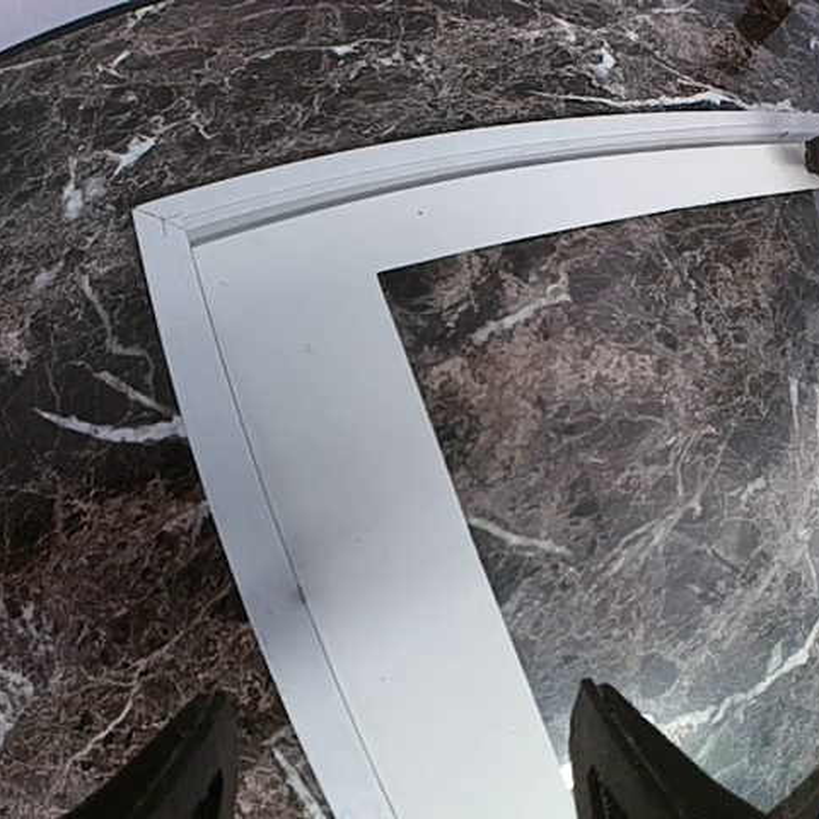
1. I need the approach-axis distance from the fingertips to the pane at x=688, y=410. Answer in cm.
~12 centimetres
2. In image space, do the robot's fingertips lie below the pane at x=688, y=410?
yes
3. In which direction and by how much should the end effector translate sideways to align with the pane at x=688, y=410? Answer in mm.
105 millimetres right
